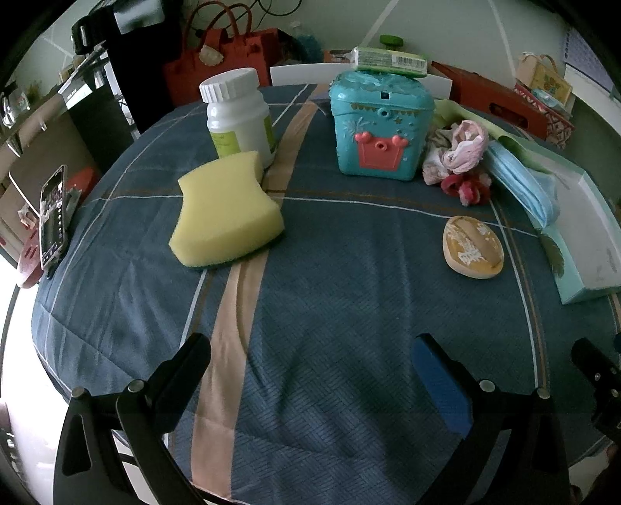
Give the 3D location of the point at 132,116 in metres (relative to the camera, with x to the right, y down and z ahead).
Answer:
(-0.452, -0.385, 0.390)

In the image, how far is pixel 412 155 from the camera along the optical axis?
167 mm

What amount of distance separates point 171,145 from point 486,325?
40.2 cm

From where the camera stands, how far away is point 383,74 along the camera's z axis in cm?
14.6

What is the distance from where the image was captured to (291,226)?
6.82 inches

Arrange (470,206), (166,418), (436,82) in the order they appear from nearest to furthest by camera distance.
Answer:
(166,418)
(470,206)
(436,82)

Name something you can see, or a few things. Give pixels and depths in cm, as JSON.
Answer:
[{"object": "yellow foam sponge", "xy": [227, 212], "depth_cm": 14.4}, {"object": "blue plaid tablecloth", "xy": [330, 311], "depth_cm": 13.6}]

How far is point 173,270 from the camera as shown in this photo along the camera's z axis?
0.161 meters

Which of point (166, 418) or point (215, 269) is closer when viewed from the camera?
point (166, 418)

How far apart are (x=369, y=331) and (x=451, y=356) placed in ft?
0.172

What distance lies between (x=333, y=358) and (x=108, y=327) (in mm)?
178

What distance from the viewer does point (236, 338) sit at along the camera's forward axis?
0.433 ft

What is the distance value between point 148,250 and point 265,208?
12.1 centimetres

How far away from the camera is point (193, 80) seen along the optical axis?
416mm

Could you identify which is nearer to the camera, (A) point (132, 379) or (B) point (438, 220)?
(A) point (132, 379)

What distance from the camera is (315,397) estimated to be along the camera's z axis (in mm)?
111

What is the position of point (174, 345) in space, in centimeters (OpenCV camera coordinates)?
(-8.7, 5.0, 13.1)

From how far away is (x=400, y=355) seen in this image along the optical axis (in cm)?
11.8
